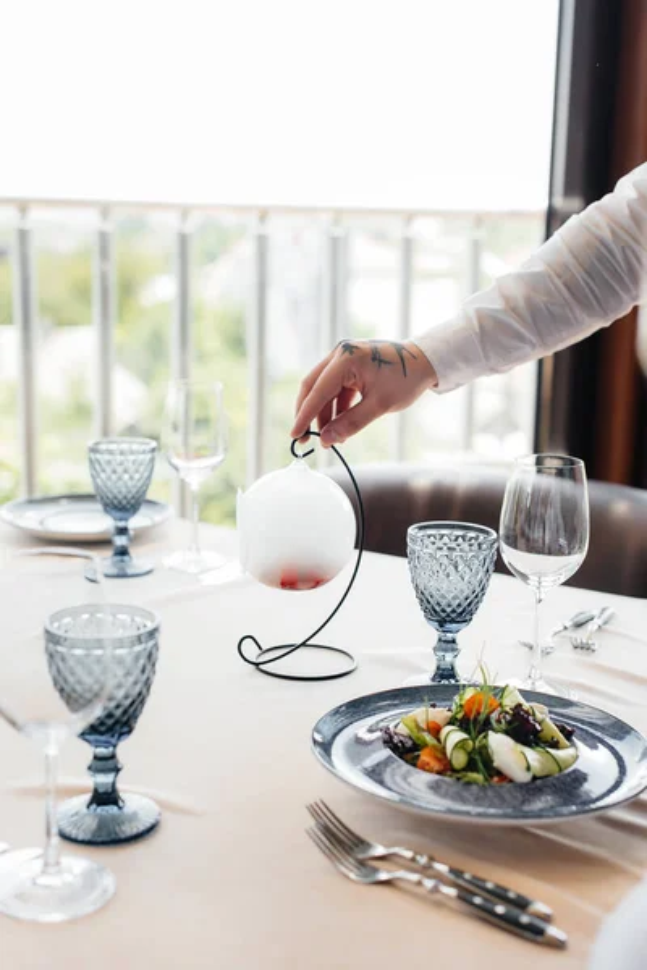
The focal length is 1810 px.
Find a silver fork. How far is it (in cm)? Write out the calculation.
Pixel: (444, 893)
Endpoints: (308, 831), (566, 941)
Size in pixels = sqrt((566 - 308)**2 + (941 - 831)**2) = 280 px
Real size ~ 18.7 cm
Depth = focal length * real size / size in pixels = 1810 * 18.7 / 280 = 120.9 cm
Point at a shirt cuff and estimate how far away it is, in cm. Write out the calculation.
Pixel: (452, 353)
Endpoints: (447, 320), (458, 387)
Size in pixels = sqrt((458 - 447)**2 + (387 - 320)**2) = 68 px
Real size ~ 7.3 cm
Depth = focal length * real size / size in pixels = 1810 * 7.3 / 68 = 194.3 cm
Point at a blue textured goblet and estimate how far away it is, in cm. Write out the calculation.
Pixel: (110, 728)
Endpoints: (104, 844), (117, 607)
Size in pixels = sqrt((117 - 104)**2 + (844 - 607)**2) = 237 px
Real size ~ 16.9 cm
Depth = focal length * real size / size in pixels = 1810 * 16.9 / 237 = 129.1 cm
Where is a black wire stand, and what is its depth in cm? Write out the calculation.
Pixel: (306, 645)
Endpoints: (293, 678), (342, 455)
Size in pixels = sqrt((342 - 293)**2 + (678 - 455)**2) = 228 px
Real size ~ 20.5 cm
Depth = focal length * real size / size in pixels = 1810 * 20.5 / 228 = 162.7 cm
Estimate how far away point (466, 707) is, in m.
1.362
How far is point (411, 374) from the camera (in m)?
1.922
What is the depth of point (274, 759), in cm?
141.0
